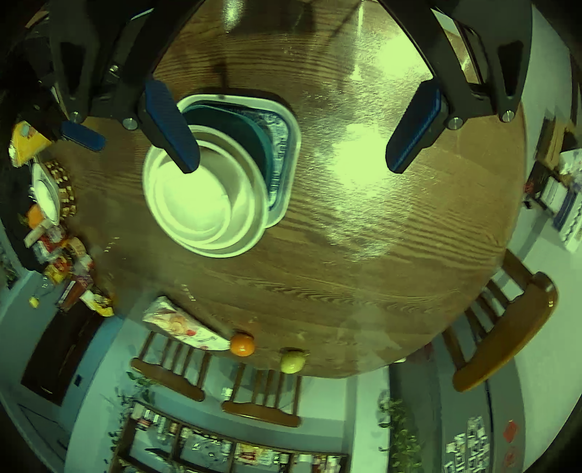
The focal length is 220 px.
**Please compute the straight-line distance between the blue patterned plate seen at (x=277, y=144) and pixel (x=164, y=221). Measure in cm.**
14.5 cm

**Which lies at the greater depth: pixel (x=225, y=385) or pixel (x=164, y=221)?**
pixel (x=225, y=385)

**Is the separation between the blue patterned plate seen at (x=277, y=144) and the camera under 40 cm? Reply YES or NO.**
YES

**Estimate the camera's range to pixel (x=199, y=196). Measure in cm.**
19.1 cm

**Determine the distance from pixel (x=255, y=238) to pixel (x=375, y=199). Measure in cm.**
14.5 cm

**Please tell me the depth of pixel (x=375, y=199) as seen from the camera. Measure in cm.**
24.7 cm

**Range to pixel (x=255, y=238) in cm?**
21.4 cm

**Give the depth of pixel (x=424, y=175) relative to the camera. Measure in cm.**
21.7 cm

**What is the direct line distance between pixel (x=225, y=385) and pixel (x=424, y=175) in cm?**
153.8 cm

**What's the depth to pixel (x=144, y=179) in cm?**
19.8 cm

